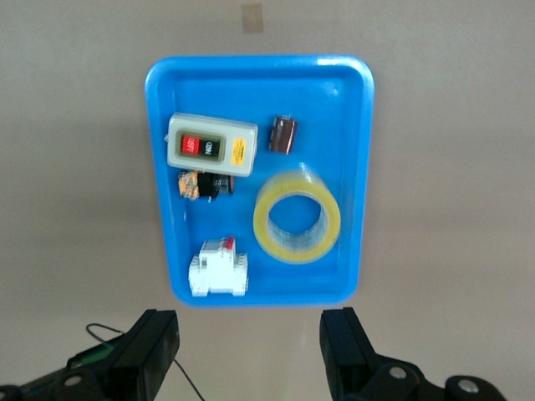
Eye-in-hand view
the blue tray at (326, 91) alignment move from the gripper axis: Right: 79 millimetres and up: 179 millimetres
gap fingertips the tape at (305, 246): 272 millimetres
distance from camera to the blue tray: 395 millimetres
